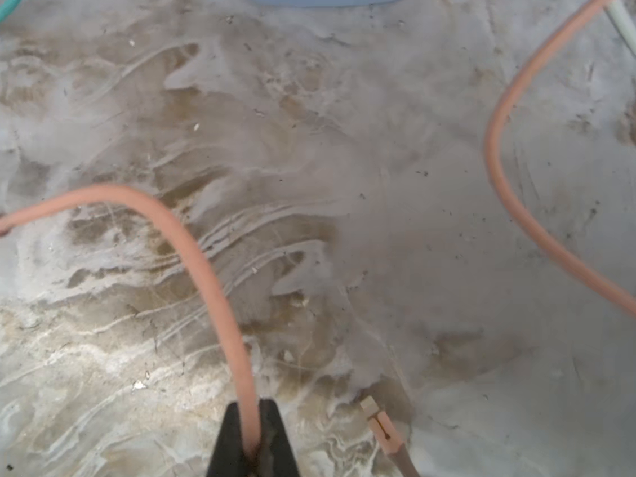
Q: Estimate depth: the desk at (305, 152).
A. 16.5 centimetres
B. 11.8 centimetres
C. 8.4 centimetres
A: A.
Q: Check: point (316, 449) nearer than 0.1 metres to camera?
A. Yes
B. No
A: B.
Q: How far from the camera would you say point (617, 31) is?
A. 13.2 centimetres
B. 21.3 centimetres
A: B.
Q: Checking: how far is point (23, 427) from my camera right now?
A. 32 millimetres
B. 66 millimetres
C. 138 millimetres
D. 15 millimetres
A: C.
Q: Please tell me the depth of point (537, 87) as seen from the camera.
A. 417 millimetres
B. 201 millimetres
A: B.
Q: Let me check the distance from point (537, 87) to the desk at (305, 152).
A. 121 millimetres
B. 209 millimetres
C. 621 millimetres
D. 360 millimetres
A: A.
